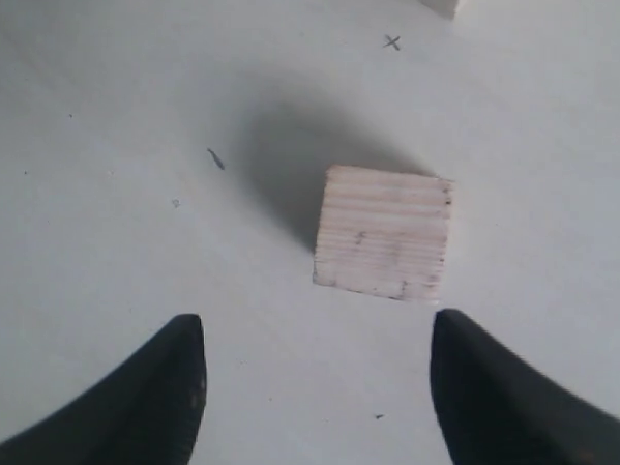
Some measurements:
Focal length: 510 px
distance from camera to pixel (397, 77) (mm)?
246 mm.
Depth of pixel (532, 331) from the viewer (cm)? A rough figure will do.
24 cm.
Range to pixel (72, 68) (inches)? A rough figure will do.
11 in.
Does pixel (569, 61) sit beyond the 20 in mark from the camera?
No.
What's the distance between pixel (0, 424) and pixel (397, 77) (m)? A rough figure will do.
0.29 m.
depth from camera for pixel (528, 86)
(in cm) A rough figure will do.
23 cm.
